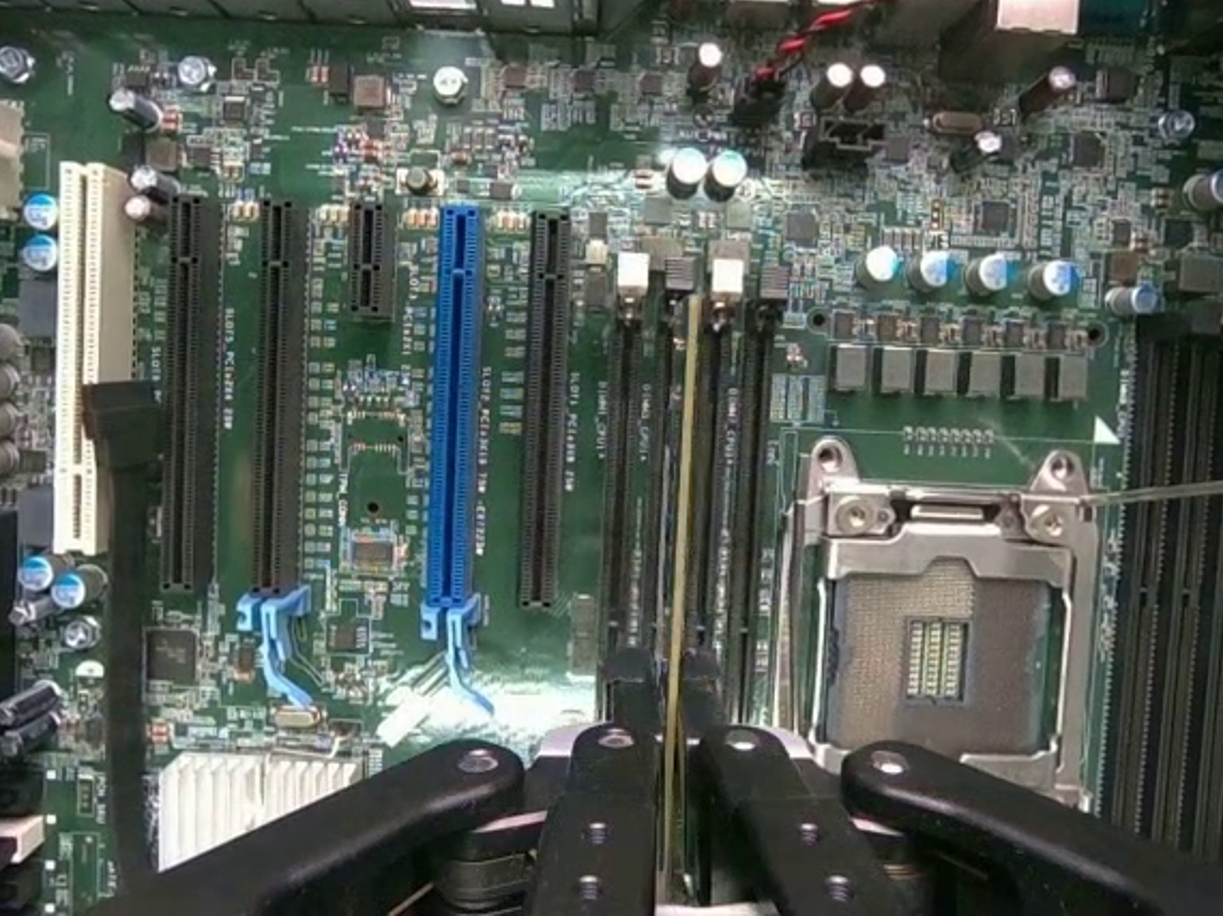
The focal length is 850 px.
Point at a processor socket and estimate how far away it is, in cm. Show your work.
Position in the image: (953, 625)
Endpoints: (819, 614), (1091, 628)
Apparent span = √((1091 - 819)² + (628 - 614)²) = 272 px
True span ≈ 6.7 cm
Depth = focal length · true span / apparent span = 850 · 6.7 / 272 = 20.9 cm
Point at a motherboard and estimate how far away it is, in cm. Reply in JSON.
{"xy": [554, 359], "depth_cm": 19.3}
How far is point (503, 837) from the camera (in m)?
0.093
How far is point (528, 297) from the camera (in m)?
0.190
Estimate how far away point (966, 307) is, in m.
0.200
